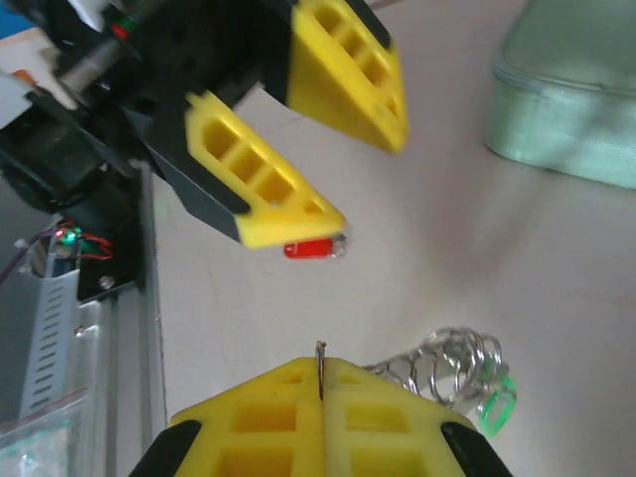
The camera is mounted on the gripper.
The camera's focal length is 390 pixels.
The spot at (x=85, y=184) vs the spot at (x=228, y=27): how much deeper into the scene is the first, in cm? About 21.3 centimetres.
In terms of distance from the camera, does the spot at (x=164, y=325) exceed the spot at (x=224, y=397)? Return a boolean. True
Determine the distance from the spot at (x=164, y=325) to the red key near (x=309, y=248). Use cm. About 15.0 centimetres.
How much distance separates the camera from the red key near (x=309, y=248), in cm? About 36.4 centimetres.
